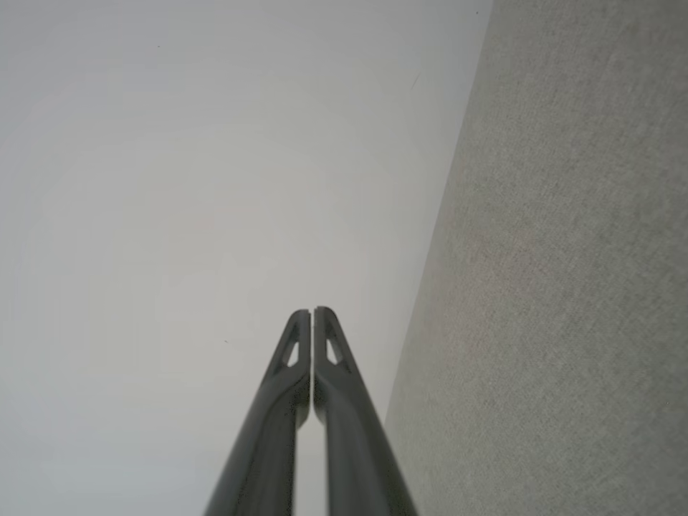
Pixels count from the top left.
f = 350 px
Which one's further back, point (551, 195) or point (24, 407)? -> point (24, 407)
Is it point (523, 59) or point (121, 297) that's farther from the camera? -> point (121, 297)
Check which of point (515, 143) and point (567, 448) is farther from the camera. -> point (515, 143)
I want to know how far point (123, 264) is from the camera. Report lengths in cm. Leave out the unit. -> 52.1
